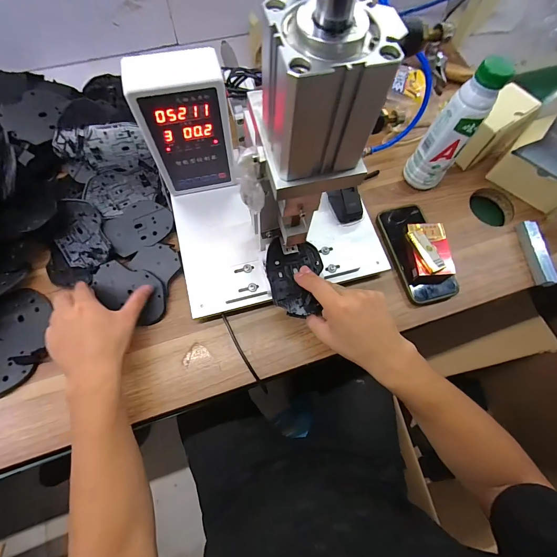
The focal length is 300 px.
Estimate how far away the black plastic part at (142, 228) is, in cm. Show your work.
Opposite edges: (110, 243), (169, 210)
Actual span: about 10.5 cm
Apparent span = sqrt((169 - 110)^2 + (243 - 210)^2) = 68 px
Depth = focal length * actual span / apparent span = 300 * 10.5 / 68 = 46.3 cm
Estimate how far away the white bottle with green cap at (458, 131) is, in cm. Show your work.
Opposite edges: (504, 58), (411, 186)
Actual span: about 23.9 cm
Apparent span = sqrt((504 - 411)^2 + (186 - 58)^2) = 158 px
Depth = focal length * actual span / apparent span = 300 * 23.9 / 158 = 45.4 cm
